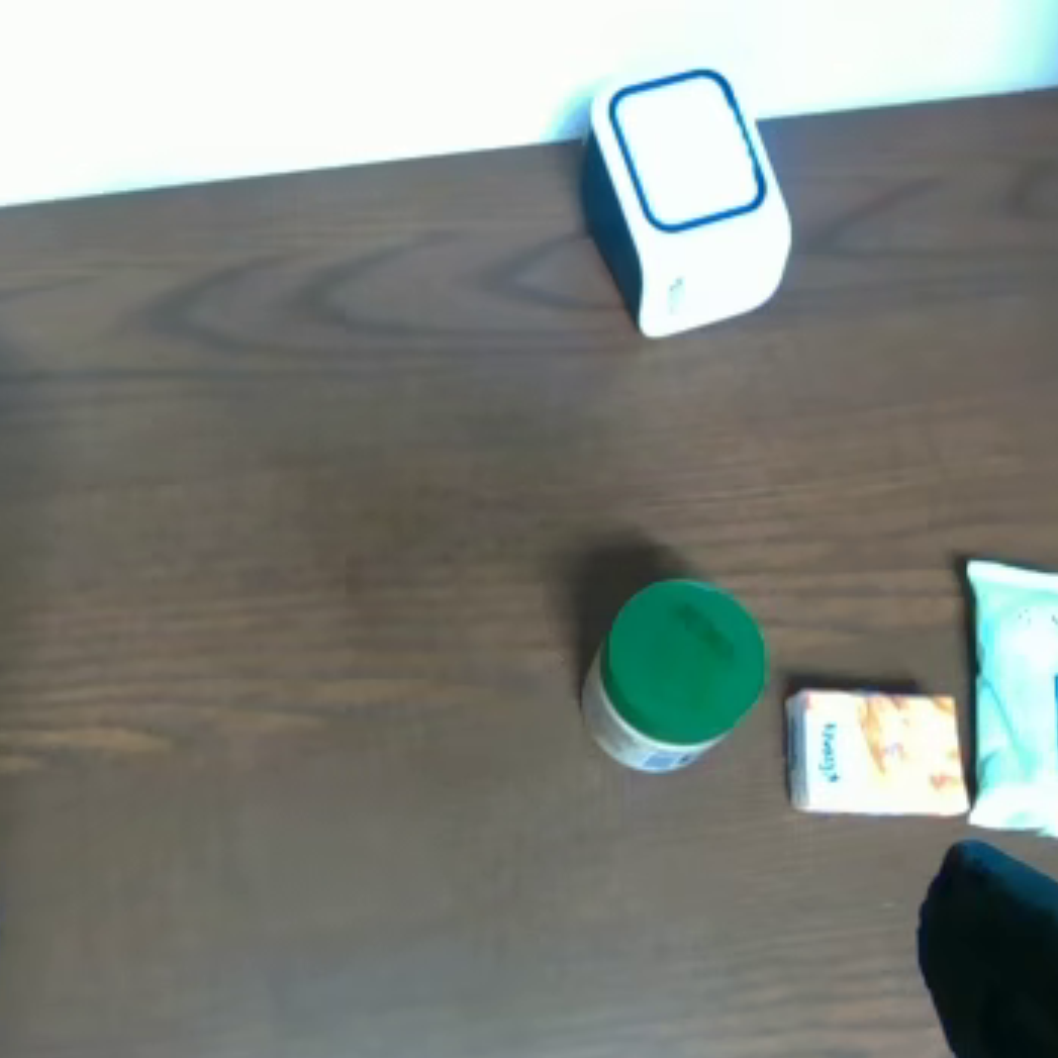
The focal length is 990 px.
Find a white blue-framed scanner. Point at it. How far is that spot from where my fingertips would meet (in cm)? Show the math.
Where the fingertips would meet: at (440, 895), depth ≈ 9.5 cm
White blue-framed scanner: at (689, 216), depth ≈ 52.4 cm
Forward = object depth − fingertip depth = 52.4 − 9.5 = 42.9 cm
Right of the fingertips ≈ 12.9 cm
Down from the fingertips ≈ -21.0 cm
Total distance = √(forward² + right² + down²) = √(42.9² + 12.9² + (-21.0)²) = 49.5 cm
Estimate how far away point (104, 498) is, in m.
0.528
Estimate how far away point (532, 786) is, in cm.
46.8
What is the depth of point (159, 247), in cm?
59.7
